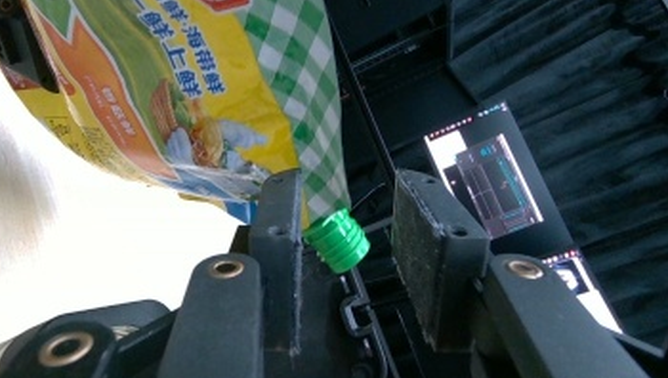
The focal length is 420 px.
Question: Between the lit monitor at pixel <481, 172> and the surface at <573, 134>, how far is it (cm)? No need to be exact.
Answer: Roughly 75 cm.

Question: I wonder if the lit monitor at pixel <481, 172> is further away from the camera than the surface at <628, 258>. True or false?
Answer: false

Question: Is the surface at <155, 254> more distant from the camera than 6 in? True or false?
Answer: true

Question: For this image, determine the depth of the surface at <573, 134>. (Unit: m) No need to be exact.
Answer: The depth is 2.16 m.

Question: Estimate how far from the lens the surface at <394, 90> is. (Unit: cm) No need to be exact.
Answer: Around 215 cm.

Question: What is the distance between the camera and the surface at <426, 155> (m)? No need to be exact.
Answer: About 1.80 m from the camera.

